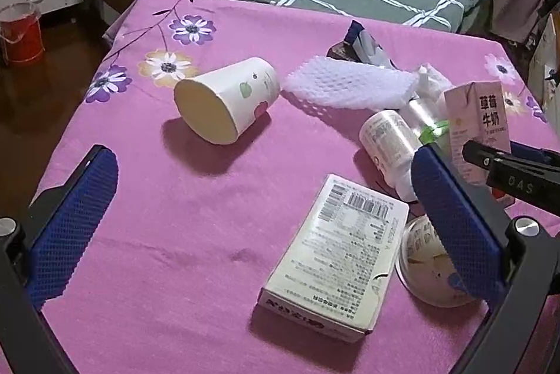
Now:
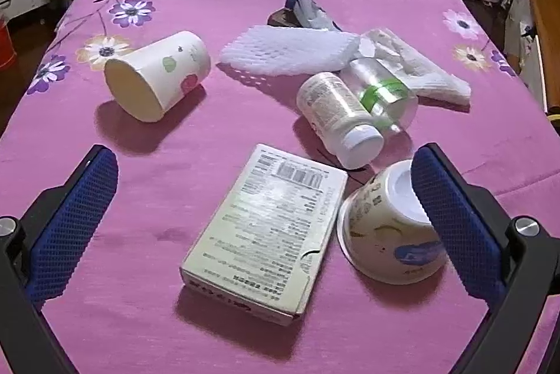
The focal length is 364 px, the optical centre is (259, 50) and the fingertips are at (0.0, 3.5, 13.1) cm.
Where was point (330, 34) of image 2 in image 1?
[389, 72]
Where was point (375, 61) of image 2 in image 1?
[431, 102]
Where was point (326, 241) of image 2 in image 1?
[392, 266]
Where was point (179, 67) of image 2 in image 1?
[253, 94]
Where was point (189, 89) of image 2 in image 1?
[258, 115]
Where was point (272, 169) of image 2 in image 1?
[344, 198]
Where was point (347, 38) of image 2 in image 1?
[407, 77]
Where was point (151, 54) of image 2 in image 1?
[227, 78]
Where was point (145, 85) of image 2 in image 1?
[224, 109]
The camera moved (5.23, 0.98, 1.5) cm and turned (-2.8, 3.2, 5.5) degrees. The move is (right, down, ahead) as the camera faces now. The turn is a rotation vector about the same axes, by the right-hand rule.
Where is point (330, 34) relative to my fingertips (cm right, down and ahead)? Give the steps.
Match in image 1: (389, 72)
Lens distortion: too large to triangulate
Depth by eye: about 38.4 cm
Right of the camera = (x - centre x) * depth / focal length = (330 - 259) * 38.4 / 364 = 7.5 cm
Down from the camera = (y - centre y) * depth / focal length = (34 - 50) * 38.4 / 364 = -1.7 cm
Offset = (right, down, depth) - fingertips = (7.5, -1.7, 38.4) - (0.0, 3.5, 13.1) = (7.5, -5.2, 25.3) cm
Is that point where the fingertips would close? no
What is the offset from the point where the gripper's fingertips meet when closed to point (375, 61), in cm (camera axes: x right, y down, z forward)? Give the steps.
Match in image 1: (431, 102)
Lens distortion: too large to triangulate
Depth by eye: about 35.9 cm
Right of the camera: about 11.8 cm
Down from the camera: about 1.1 cm
Offset = (right, down, depth) - fingertips = (11.8, 1.1, 35.9) - (0.0, 3.5, 13.1) = (11.8, -2.4, 22.8) cm
Is that point where the fingertips would close? no
